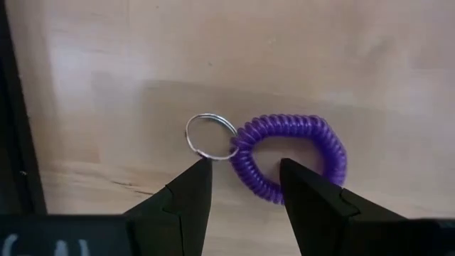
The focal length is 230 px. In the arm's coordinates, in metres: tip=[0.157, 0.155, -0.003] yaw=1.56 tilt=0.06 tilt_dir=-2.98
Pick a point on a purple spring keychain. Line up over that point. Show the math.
Purple spring keychain: at (308, 127)
Where the gripper would land: (250, 170)
Gap right in the picture: about 0.025 m
Gap up in the picture: about 0.022 m
Picture right, in the arm's axes = (cos(yaw), sin(yaw)) = (cos(1.56), sin(1.56)) = (0.011, 1.000)
Picture up, in the arm's axes = (-sin(yaw), cos(yaw)) = (-1.000, 0.011)
Move = gap right * picture right + gap up * picture up = 0.025 * (0.011, 1.000) + 0.022 * (-1.000, 0.011) = (-0.022, 0.025) m
Target = tip + move = (0.157, 0.155) + (-0.022, 0.025) = (0.135, 0.180) m
Length of the move = sqrt((-0.022)^2 + 0.025^2) = 0.033 m
Lined up before the move (within 0.02 m)? 0.033 >= 0.02, so no
